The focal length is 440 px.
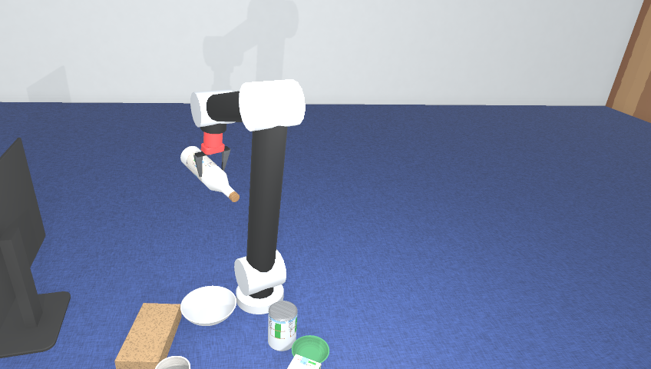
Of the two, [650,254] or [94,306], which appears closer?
[94,306]

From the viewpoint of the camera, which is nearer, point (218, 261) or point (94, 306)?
point (94, 306)

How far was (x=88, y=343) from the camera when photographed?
1.107 m

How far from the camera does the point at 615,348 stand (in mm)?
1220

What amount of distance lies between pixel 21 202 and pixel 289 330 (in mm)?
780

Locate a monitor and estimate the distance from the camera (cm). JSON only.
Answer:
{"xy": [16, 267], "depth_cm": 104.2}

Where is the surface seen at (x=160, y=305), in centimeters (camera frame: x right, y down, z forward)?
(-44.6, 32.7, 117.9)

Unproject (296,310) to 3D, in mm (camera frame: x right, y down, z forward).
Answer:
(-73, 322, 1111)

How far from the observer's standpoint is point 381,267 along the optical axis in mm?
1476

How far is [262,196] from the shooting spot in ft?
3.509

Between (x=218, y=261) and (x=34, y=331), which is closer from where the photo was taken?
(x=34, y=331)

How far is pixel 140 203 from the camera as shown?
1743 mm

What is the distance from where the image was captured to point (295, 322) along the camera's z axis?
1.106m

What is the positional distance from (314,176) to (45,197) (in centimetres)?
112.0

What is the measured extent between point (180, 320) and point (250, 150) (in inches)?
49.26

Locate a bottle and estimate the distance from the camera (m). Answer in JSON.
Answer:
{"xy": [209, 173], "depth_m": 1.441}

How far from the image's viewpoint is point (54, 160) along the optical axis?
2.039 m

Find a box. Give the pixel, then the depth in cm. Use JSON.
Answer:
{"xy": [150, 337], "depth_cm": 107.9}

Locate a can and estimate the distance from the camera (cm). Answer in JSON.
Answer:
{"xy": [282, 325], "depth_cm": 108.4}

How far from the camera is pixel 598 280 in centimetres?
149.8

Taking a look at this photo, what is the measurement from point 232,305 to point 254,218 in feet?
0.945
